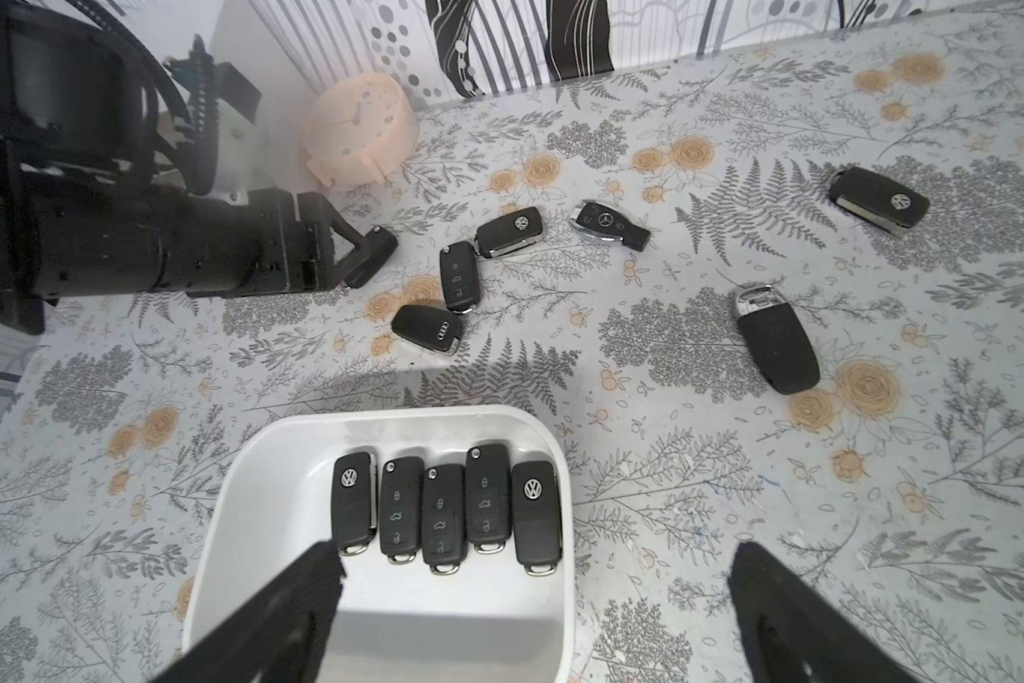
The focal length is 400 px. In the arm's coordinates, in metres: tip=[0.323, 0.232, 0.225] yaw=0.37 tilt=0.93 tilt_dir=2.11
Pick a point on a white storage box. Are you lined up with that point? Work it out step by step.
White storage box: at (474, 631)
Going straight down, the gripper lands at: (602, 550)
Offset right in the picture ≈ -0.090 m
Offset up in the picture ≈ -0.047 m
Picture right, in the arm's axes = (cos(yaw), sin(yaw)) = (cos(0.37), sin(0.37)) = (0.932, 0.362)
Picture up, in the arm's axes = (-sin(yaw), cos(yaw)) = (-0.362, 0.932)
Move = offset right · picture right + offset up · picture up = -0.090 · (0.932, 0.362) + (-0.047) · (-0.362, 0.932) = (-0.067, -0.076) m
Target = tip + move = (0.323, 0.232) + (-0.067, -0.076) = (0.256, 0.156) m
Distance to move = √((-0.067)² + (-0.076)²) = 0.101 m
Lined up (within 0.02 m)? 0.101 ≥ 0.02, so no
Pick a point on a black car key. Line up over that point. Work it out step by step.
Black car key: at (486, 463)
Going straight down, the gripper lands at: (602, 550)
Offset right in the picture ≈ -0.081 m
Offset up in the picture ≈ 0.054 m
Picture right, in the arm's axes = (cos(yaw), sin(yaw)) = (cos(0.37), sin(0.37)) = (0.932, 0.362)
Picture up, in the arm's axes = (-sin(yaw), cos(yaw)) = (-0.362, 0.932)
Move = offset right · picture right + offset up · picture up = -0.081 · (0.932, 0.362) + 0.054 · (-0.362, 0.932) = (-0.095, 0.021) m
Target = tip + move = (0.323, 0.232) + (-0.095, 0.021) = (0.228, 0.253) m
Distance to move = √((-0.095)² + 0.021²) = 0.097 m
Lined up before the move (within 0.02 m)? 0.097 ≥ 0.02, so no
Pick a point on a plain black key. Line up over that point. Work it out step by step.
Plain black key: at (354, 471)
Going straight down, the gripper lands at: (602, 550)
Offset right in the picture ≈ -0.189 m
Offset up in the picture ≈ 0.051 m
Picture right, in the arm's axes = (cos(yaw), sin(yaw)) = (cos(0.37), sin(0.37)) = (0.932, 0.362)
Picture up, in the arm's axes = (-sin(yaw), cos(yaw)) = (-0.362, 0.932)
Move = offset right · picture right + offset up · picture up = -0.189 · (0.932, 0.362) + 0.051 · (-0.362, 0.932) = (-0.195, -0.021) m
Target = tip + move = (0.323, 0.232) + (-0.195, -0.021) = (0.128, 0.211) m
Distance to move = √((-0.195)² + (-0.021)²) = 0.196 m
Lined up before the move (within 0.02 m)? 0.196 ≥ 0.02, so no
